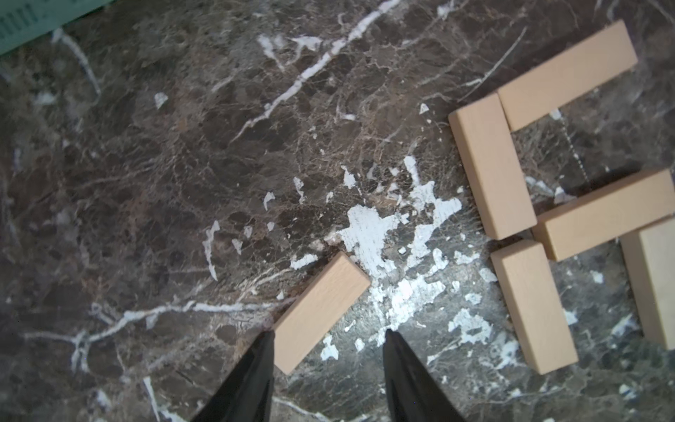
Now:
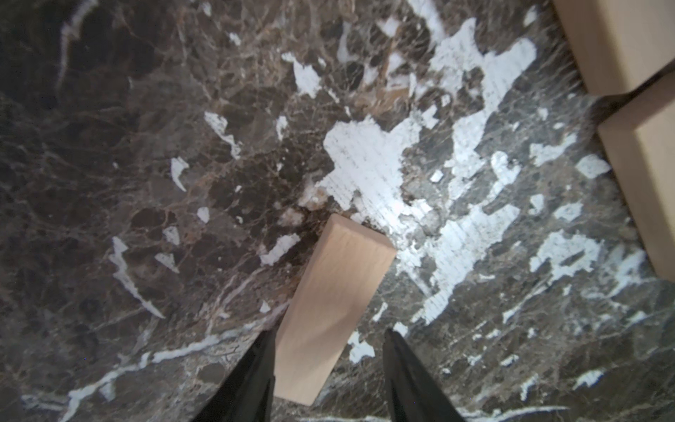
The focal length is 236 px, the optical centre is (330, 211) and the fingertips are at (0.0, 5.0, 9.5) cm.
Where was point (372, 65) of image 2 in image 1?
[382, 184]
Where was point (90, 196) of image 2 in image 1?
[216, 195]
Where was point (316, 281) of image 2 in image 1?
[318, 289]
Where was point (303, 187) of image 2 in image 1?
[329, 230]
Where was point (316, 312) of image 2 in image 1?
[309, 311]
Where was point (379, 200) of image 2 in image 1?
[368, 252]
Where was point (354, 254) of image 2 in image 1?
[345, 279]
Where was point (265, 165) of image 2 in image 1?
[314, 212]
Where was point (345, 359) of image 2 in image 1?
[317, 354]
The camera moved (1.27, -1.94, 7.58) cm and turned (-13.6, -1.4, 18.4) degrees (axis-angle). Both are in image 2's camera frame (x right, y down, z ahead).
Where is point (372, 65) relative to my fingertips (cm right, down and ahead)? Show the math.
In image 1: (382, 184)
Lens distortion: small, but non-square pixels can throw off triangulation
Estimated depth ≈ 8.7 cm
Right of the camera ≈ 1.6 cm
Down from the camera ≈ -5.0 cm
From the fingertips = (right, down, depth) - fingertips = (1.6, -5.0, 8.7) - (0.0, 5.0, 9.5) = (1.6, -10.0, -0.8) cm
Would closing now pinch that exact spot? no
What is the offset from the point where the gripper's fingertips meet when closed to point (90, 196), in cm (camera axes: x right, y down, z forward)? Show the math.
In image 1: (216, 195)
Lens distortion: small
Without the rotation = (216, 195) rotated by (13.6, 1.4, -18.4) degrees = (212, 176)
Shift in x = 212 - 90 = 122 px
Pixels from centre = 212 - 330 = -118 px
Depth = (focal length × move right - pixels from centre × move ahead) / shift = (236 × 1.27 - (-118) × 7.58) / 122 = (299.72 - (-894.44)) / 122 = 1194.16 / 122 = 9.8 cm
Right of the camera = (x - centre x) × depth / focal length = (90 - 330) × 9.8 / 236 = -10.0 cm
Down from the camera = (y - centre y) × depth / focal length = (196 - 211) × 9.8 / 236 = -0.6 cm
From the fingertips = (right, down, depth) - fingertips = (-10.0, -0.6, 9.8) - (0.0, 5.0, 9.5) = (-10.0, -5.6, 0.3) cm
Would closing now pinch that exact spot? no
